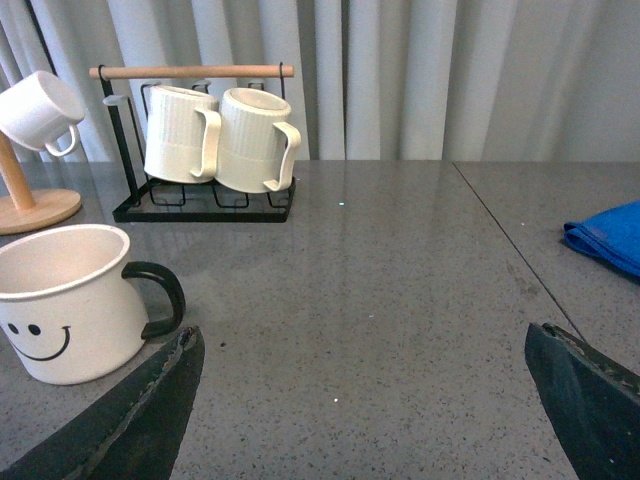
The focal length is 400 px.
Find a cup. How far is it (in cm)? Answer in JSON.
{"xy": [60, 311], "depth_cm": 25.0}
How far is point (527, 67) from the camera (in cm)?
64.9
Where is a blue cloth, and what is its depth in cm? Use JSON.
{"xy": [612, 241], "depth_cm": 40.5}
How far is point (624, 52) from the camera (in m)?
0.635
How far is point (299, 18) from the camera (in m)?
0.620
